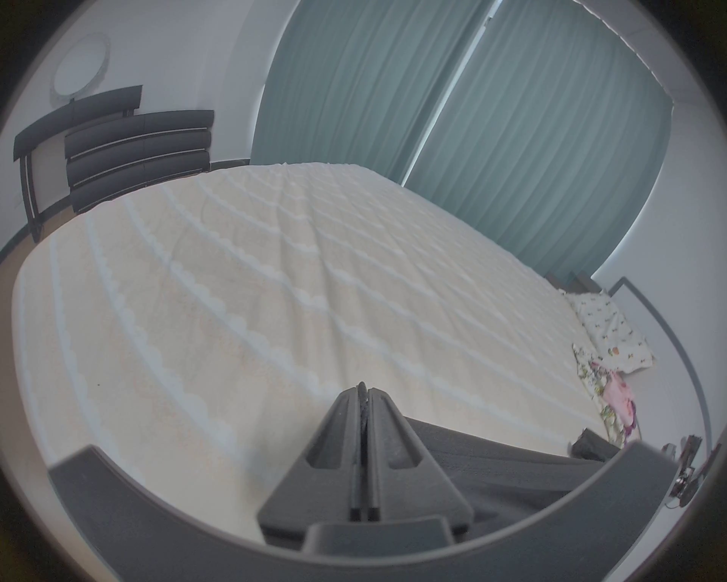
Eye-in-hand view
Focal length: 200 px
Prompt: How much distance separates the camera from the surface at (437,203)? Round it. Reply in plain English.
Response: The camera's distance to the surface at (437,203) comes out to 1.3 m.

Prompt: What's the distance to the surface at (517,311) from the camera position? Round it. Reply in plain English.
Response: The camera is separated from the surface at (517,311) by 0.4 m.

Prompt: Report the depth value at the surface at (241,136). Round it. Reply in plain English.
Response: Looking through the camera, the surface at (241,136) is about 1.4 m away.

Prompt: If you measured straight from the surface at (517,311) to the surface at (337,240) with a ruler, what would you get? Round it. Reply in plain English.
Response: The distance of the surface at (517,311) from the surface at (337,240) is about 0.5 m.

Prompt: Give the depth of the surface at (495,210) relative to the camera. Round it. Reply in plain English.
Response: Along the camera's viewing axis, the surface at (495,210) is 1.2 m out.

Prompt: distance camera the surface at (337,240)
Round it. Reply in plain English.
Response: From the viewpoint of this photo, the surface at (337,240) is 0.3 m away.

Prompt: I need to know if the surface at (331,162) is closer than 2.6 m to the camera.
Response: yes

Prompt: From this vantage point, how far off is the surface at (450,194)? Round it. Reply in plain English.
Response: The estimated depth of the surface at (450,194) from the camera is 1.3 m.

